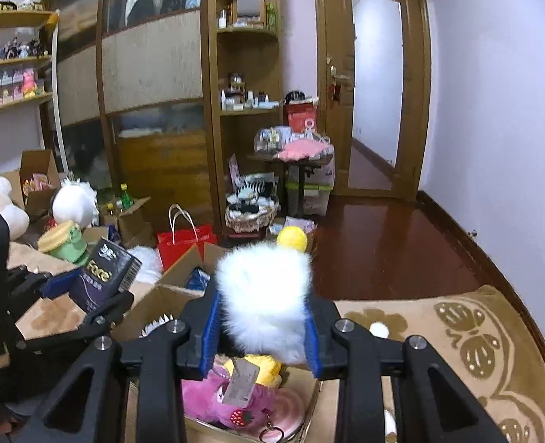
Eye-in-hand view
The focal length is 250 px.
Prompt: Need depth of the point at x=370, y=111 from the camera.
[1] 0.8m [2] 1.6m
Response: [2] 1.6m

Prompt: Along the viewing direction, how far away is the point at x=404, y=321?
[1] 0.4m [2] 0.9m [3] 0.6m
Response: [1] 0.4m

Prompt: camera distance: the point at x=238, y=81 less than the point at x=357, y=168?
[1] Yes [2] No
Response: [1] Yes

Prompt: How far does the point at x=238, y=81 sit from the point at x=404, y=321?
[1] 0.8m [2] 1.3m
Response: [2] 1.3m

Prompt: By what amount is the point at x=447, y=143 deeper than the point at x=270, y=307?
[1] 1.3m [2] 4.0m [3] 2.8m [4] 1.9m
Response: [1] 1.3m

